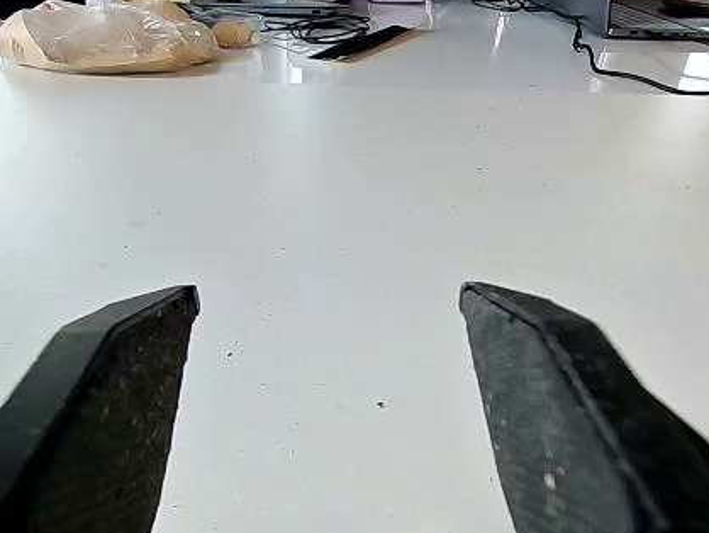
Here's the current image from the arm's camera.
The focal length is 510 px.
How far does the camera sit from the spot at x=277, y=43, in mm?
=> Roughly 713 millimetres
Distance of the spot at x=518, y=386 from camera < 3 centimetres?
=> No
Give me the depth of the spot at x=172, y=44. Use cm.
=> Roughly 51.3 centimetres
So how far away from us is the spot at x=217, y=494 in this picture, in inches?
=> Roughly 6.3 inches
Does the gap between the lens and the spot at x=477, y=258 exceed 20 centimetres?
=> Yes
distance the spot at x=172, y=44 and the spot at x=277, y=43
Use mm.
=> Roughly 231 millimetres
